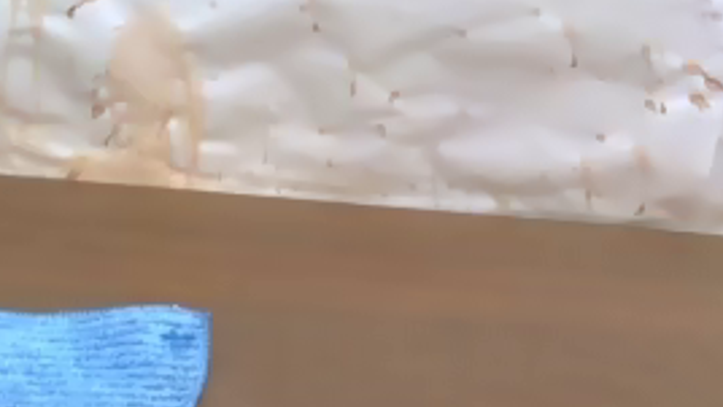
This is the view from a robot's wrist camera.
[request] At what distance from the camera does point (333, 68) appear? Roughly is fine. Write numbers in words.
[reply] Twenty-four inches.
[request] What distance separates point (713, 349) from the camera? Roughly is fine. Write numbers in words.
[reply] Nineteen inches.
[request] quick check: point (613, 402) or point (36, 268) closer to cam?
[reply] Point (613, 402).
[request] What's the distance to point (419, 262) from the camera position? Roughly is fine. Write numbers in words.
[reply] Twenty-two inches.
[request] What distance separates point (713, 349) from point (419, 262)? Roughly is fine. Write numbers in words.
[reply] Seven inches.
